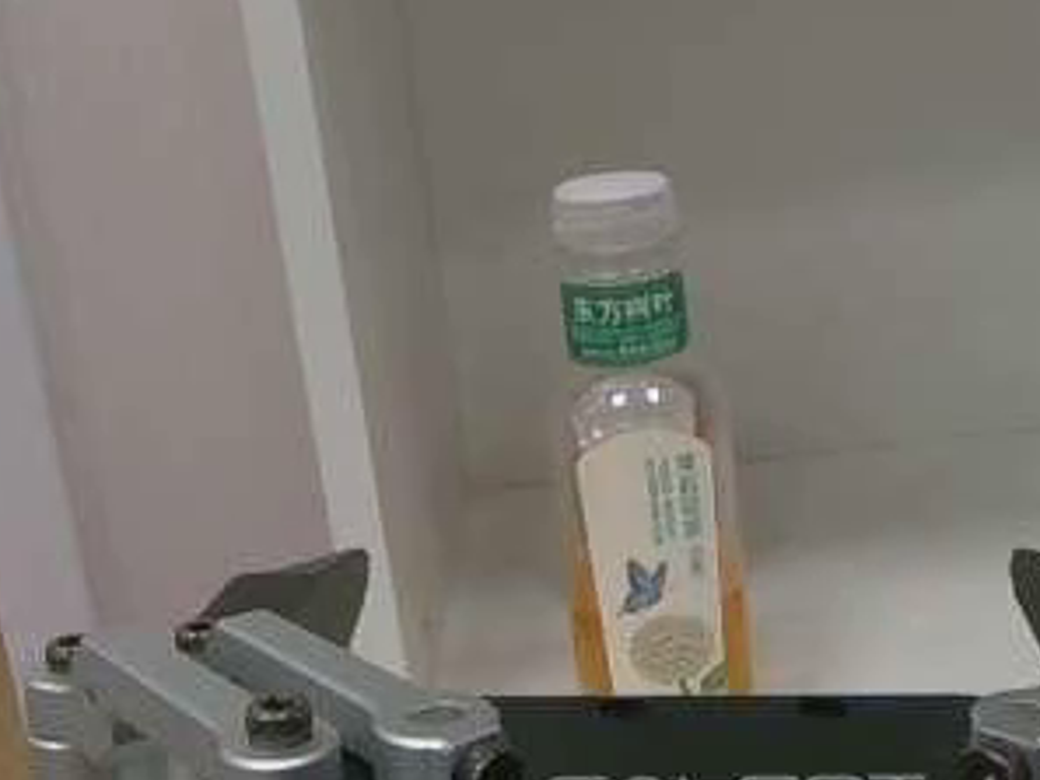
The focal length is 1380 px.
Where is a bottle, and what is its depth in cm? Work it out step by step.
Location: (660, 610)
Edges: (561, 442), (725, 427)
Span in pixels = sqrt((725 - 561)^2 + (442 - 427)^2) = 165 px
Actual span ≈ 5.4 cm
Depth = focal length * actual span / span in pixels = 1380 * 5.4 / 165 = 45.2 cm
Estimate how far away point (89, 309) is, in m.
0.708
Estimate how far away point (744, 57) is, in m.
0.676
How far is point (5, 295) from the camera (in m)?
0.694
